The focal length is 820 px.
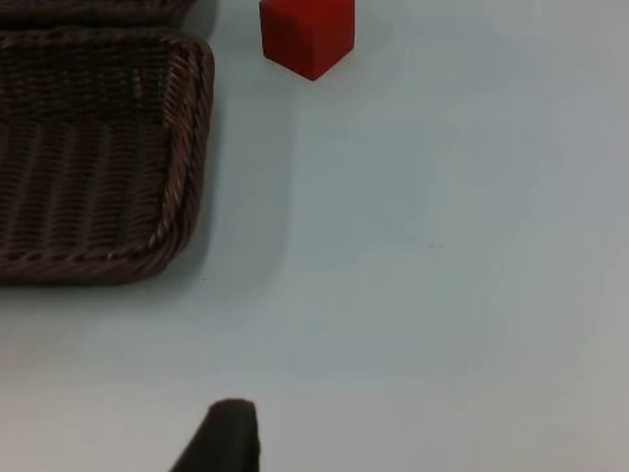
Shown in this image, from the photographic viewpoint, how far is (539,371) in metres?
0.438

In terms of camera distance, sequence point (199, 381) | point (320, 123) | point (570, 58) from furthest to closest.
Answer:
point (570, 58), point (320, 123), point (199, 381)

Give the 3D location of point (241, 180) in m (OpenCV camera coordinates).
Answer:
(-0.048, -0.036, 0.531)

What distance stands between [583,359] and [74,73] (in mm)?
358

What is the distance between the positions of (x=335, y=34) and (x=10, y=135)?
0.767 feet

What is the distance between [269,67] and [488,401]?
0.300m

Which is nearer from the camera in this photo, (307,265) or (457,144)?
(307,265)

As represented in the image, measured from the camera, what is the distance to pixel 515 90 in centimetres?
58.3

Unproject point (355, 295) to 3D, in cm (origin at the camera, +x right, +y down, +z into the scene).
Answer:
(2.4, 3.4, 47.1)

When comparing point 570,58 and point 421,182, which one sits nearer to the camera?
point 421,182

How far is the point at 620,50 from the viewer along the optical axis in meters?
0.609

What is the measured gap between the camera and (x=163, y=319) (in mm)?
462

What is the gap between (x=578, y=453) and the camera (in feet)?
1.342

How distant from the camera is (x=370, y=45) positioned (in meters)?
0.619

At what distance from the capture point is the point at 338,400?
429 mm

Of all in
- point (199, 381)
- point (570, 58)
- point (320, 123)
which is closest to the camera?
point (199, 381)

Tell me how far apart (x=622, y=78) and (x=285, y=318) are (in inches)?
12.17

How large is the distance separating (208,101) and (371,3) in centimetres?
22.1

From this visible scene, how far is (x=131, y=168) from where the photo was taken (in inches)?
20.51

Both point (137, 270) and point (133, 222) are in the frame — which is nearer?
point (137, 270)

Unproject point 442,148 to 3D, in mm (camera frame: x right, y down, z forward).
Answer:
(85, -58, 547)

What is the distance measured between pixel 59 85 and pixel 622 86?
0.386 meters

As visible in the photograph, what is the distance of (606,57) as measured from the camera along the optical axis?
604 mm
